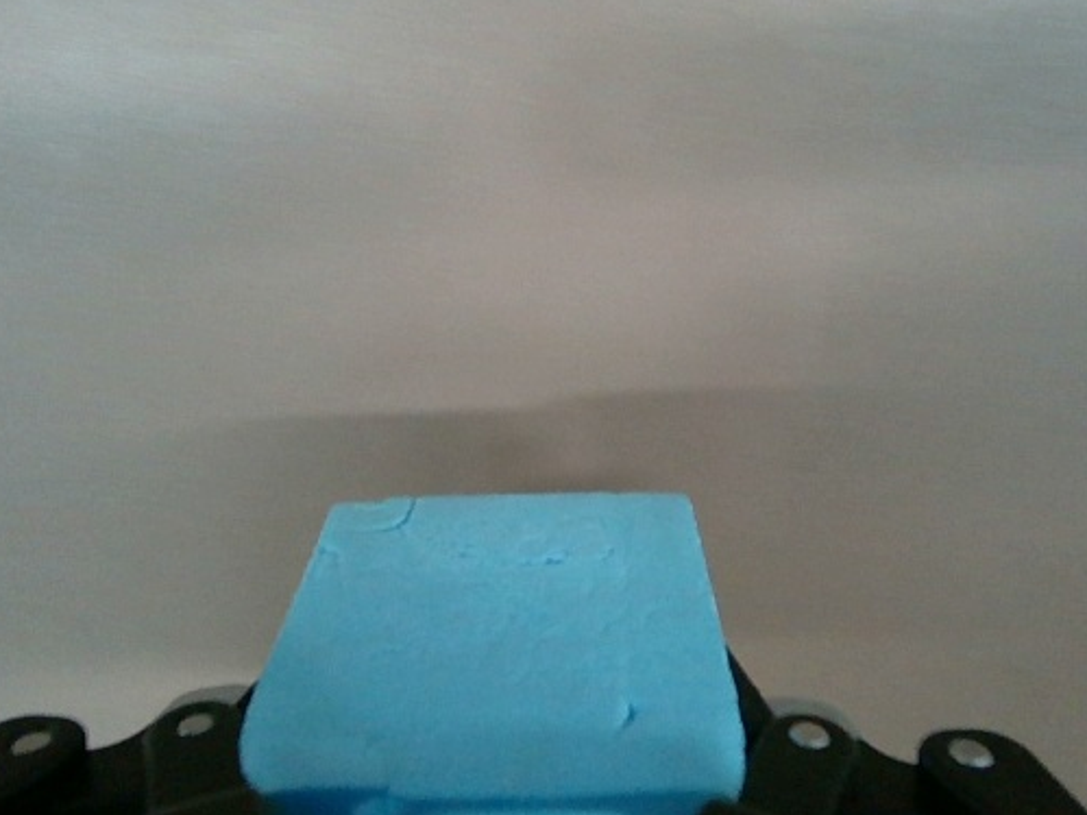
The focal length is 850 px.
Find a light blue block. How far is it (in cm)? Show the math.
Location: (499, 680)
Opposite edges: (262, 677), (730, 677)
Span in the image = 730 - 262 = 468 px
Physical span ≈ 6.4 cm
Depth = focal length · physical span / span in the image = 850 · 6.4 / 468 = 11.6 cm
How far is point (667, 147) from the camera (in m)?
0.19
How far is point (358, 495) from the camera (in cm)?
21.4
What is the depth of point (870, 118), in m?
0.18
